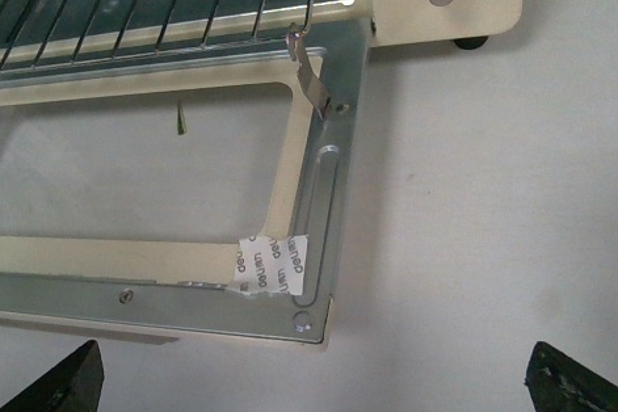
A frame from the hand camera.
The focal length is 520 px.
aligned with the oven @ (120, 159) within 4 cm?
nope
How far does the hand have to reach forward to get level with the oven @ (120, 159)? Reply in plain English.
Depth-wise, along the approach, the oven @ (120, 159) lies in front of the fingers by 21.8 cm.
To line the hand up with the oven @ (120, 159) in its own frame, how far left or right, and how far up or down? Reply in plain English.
To line the gripper up with the oven @ (120, 159) in its own frame, it should move 9.3 cm left and 4.7 cm down.
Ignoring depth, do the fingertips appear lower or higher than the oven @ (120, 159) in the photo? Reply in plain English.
In the photo, the fingertips appear lower than the oven @ (120, 159).
